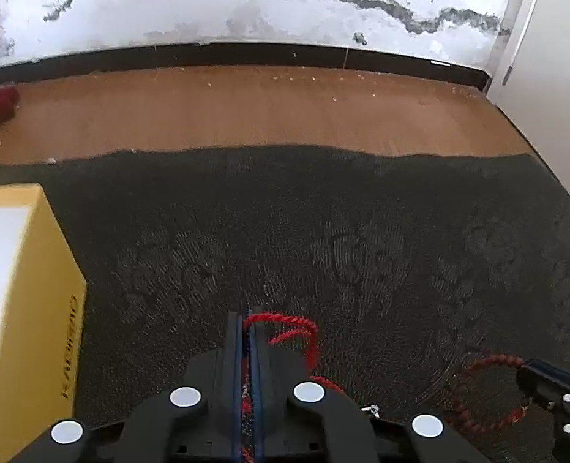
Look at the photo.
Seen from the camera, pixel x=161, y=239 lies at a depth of 30.4 cm.
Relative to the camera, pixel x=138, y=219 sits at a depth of 31.4 cm.
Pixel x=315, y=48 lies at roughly 142.7 cm from the camera.
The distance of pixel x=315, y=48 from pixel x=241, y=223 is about 134.2 cm.
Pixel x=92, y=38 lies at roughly 118.1 cm from the camera.
